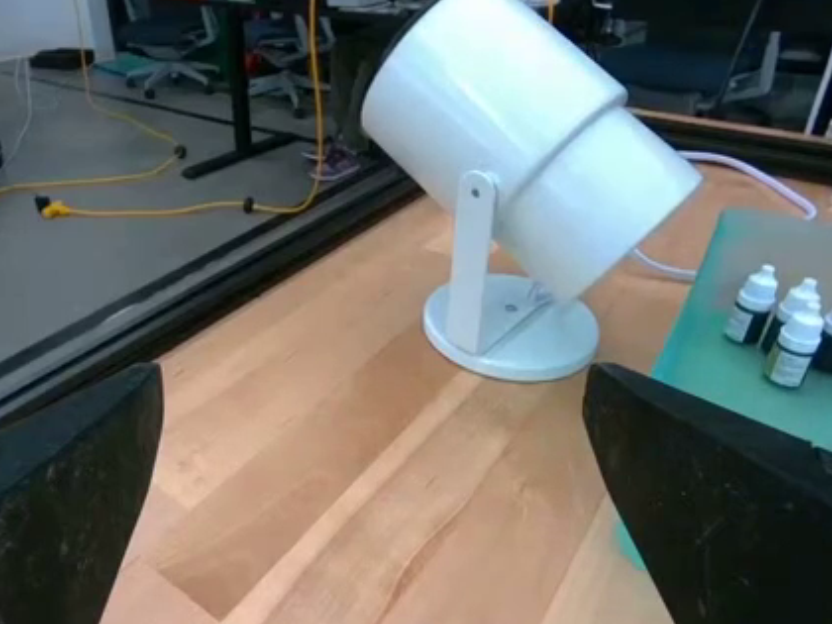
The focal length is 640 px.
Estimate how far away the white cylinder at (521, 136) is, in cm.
30.1
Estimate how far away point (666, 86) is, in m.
1.45
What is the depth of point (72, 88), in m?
4.09
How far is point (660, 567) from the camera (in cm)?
8.6
